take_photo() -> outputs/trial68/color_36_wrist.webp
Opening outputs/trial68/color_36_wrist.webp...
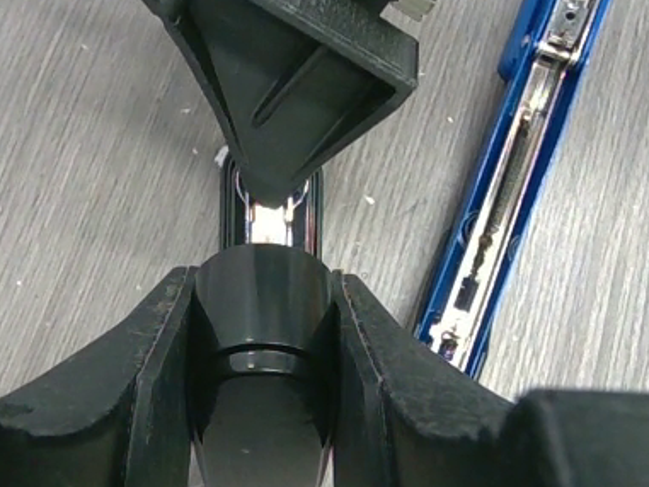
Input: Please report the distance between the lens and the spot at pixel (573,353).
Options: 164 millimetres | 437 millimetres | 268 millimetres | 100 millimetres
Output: 268 millimetres
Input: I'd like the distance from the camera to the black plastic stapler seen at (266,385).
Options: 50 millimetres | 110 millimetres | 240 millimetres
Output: 110 millimetres
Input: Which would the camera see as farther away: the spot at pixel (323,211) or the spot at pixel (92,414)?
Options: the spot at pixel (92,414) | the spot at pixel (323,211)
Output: the spot at pixel (323,211)
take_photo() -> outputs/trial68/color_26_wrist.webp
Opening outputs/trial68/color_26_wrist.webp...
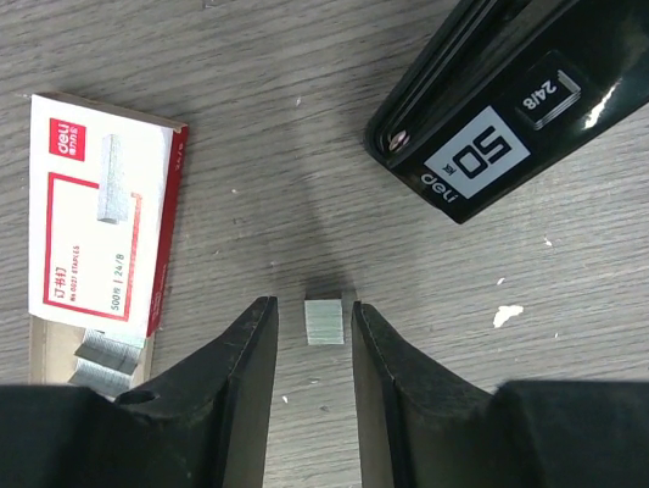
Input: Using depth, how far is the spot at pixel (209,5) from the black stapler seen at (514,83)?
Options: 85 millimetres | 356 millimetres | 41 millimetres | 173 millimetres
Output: 85 millimetres
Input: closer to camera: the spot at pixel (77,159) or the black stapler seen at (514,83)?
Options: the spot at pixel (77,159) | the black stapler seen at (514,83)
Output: the black stapler seen at (514,83)
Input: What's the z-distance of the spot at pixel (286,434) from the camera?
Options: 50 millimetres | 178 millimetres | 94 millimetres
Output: 178 millimetres
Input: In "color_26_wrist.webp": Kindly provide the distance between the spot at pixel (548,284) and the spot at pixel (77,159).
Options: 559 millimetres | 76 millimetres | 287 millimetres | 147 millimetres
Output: 147 millimetres
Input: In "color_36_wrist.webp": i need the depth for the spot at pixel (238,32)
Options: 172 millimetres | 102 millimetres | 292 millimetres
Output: 172 millimetres
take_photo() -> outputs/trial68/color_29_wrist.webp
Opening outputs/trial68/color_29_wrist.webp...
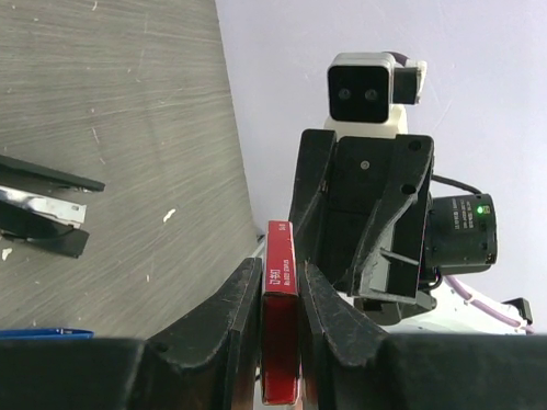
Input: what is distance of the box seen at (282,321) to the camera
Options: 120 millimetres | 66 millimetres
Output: 120 millimetres
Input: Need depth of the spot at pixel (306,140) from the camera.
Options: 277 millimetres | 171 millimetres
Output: 277 millimetres
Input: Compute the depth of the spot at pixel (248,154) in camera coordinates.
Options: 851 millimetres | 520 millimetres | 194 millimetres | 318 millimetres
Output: 851 millimetres
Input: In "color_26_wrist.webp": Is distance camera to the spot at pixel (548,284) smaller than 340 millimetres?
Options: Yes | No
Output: Yes
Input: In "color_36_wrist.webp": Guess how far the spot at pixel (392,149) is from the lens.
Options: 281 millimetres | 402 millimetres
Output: 281 millimetres
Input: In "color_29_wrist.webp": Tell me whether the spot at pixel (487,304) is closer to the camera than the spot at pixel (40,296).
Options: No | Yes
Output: No
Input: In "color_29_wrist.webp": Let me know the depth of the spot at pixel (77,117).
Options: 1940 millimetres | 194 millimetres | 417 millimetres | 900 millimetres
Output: 417 millimetres
